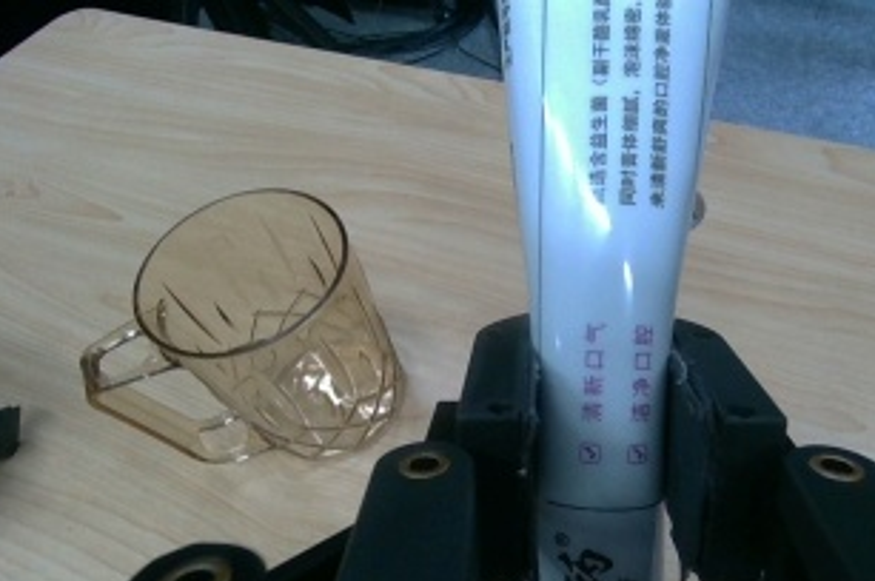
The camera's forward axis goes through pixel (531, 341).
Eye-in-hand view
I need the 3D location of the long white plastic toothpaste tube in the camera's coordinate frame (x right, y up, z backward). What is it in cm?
(1.0, 3.5, -7.8)
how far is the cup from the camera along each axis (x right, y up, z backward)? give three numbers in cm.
(-12.8, 1.0, -28.9)
